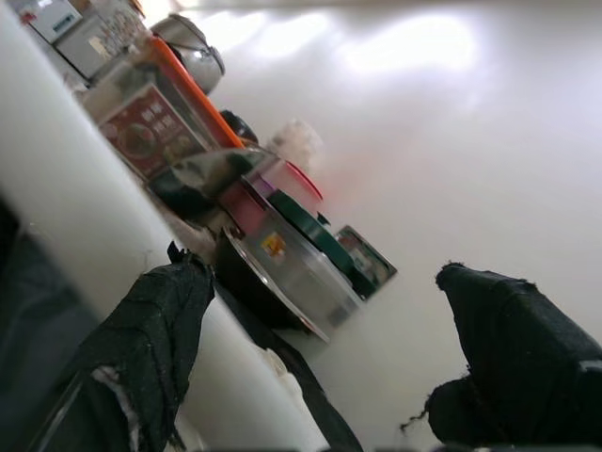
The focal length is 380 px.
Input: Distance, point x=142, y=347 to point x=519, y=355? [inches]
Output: 2.7
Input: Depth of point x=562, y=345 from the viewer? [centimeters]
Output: 6.5
